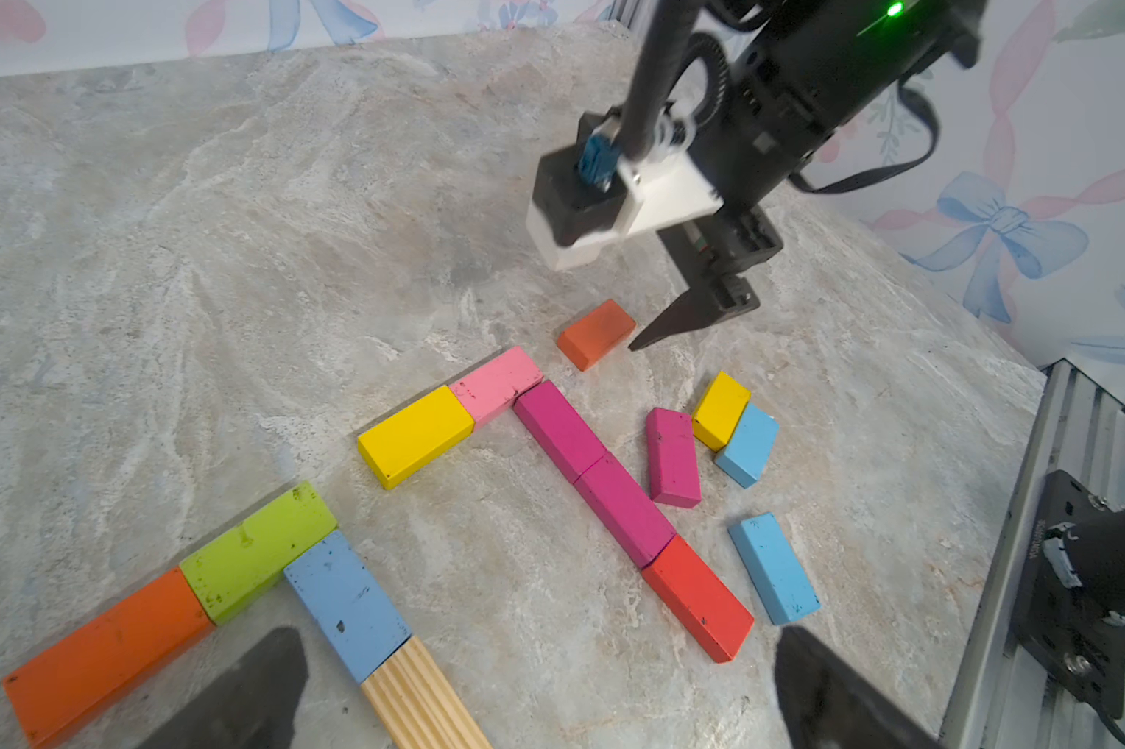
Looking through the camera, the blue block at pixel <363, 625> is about 22.6 centimeters away.
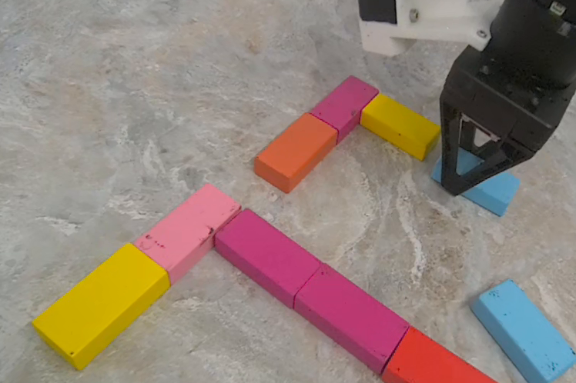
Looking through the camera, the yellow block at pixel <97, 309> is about 26.4 centimeters away.
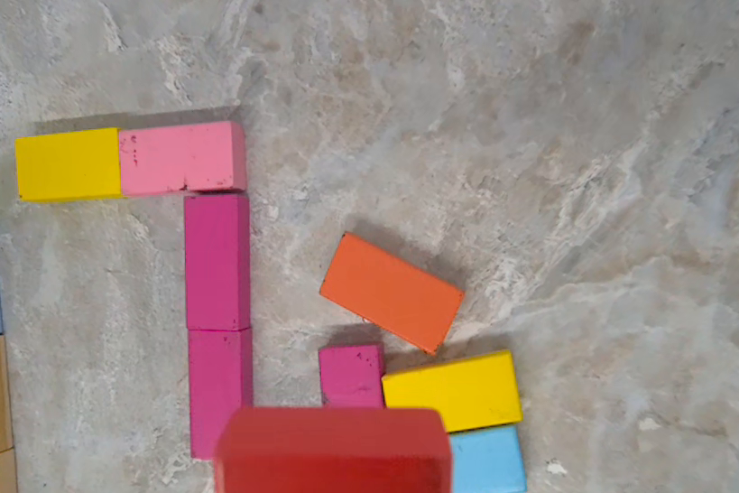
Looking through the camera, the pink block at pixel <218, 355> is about 29.8 centimeters away.
